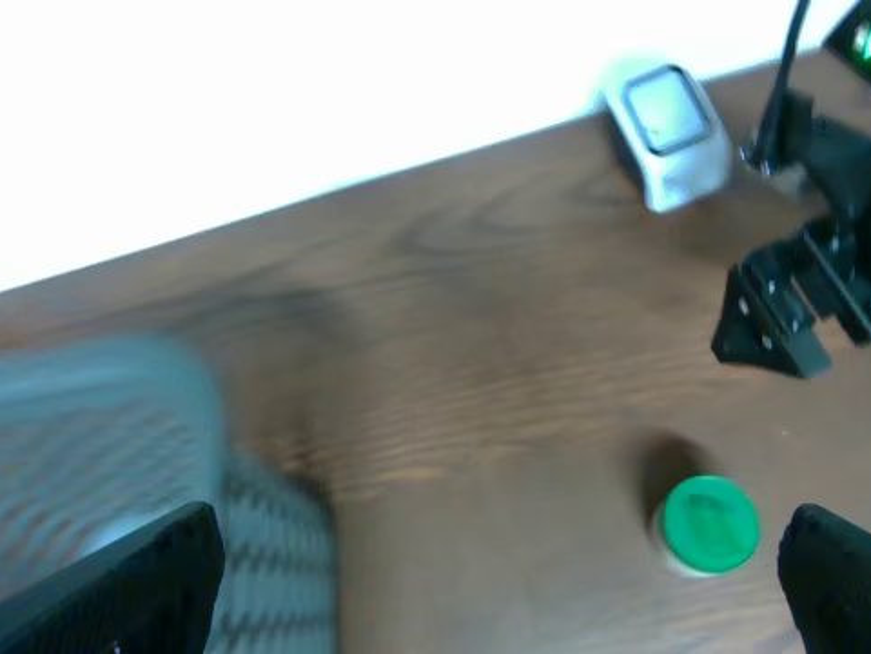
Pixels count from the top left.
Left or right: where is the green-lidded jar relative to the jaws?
right

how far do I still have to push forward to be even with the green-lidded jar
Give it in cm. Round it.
24 centimeters

